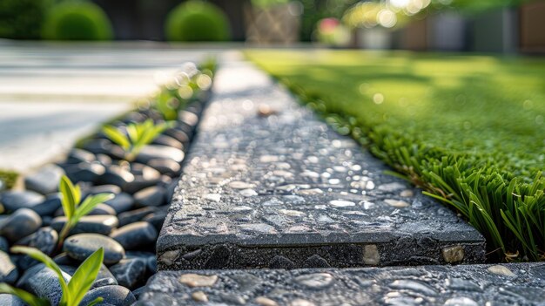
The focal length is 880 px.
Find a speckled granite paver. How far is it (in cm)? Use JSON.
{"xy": [296, 193], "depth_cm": 59.9}
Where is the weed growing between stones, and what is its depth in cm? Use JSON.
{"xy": [76, 205], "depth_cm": 63.2}
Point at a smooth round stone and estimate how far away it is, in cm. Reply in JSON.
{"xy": [89, 224], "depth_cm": 65.2}
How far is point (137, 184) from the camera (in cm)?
77.8
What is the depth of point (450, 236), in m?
0.52
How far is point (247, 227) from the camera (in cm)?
53.1
